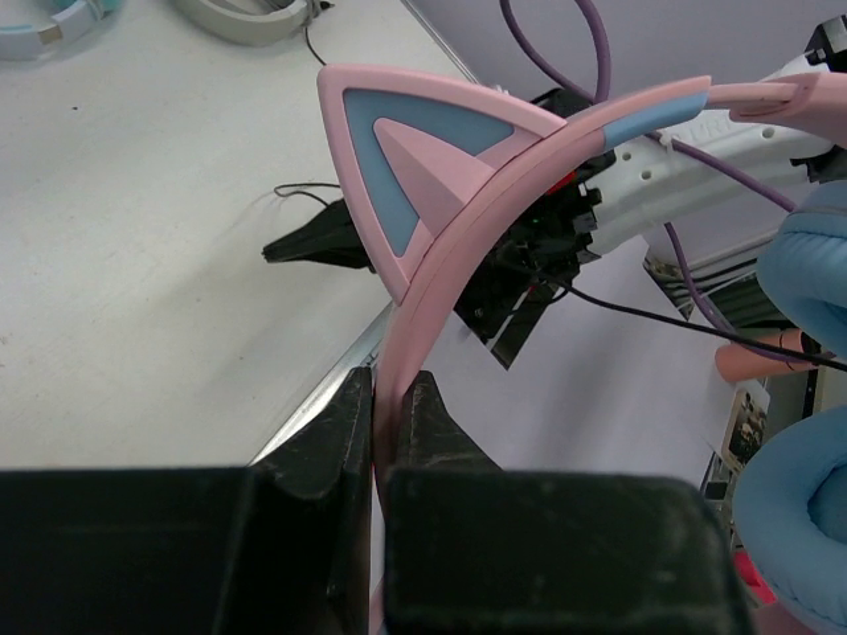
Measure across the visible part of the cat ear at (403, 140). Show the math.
Actual size ~ 4.0 cm
Opposite edges: (324, 68), (468, 200)
Size in pixels = sqrt((468 - 324)**2 + (200 - 68)**2) = 195 px
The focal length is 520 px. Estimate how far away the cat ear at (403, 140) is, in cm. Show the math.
Depth = focal length * actual size / size in pixels = 520 * 4.0 / 195 = 10.7 cm
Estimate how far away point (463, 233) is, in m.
0.11
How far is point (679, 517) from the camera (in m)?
0.03
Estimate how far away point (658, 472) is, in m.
0.73
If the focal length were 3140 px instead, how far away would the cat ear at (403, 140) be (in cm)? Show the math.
Depth = focal length * actual size / size in pixels = 3140 * 4.0 / 195 = 64.4 cm
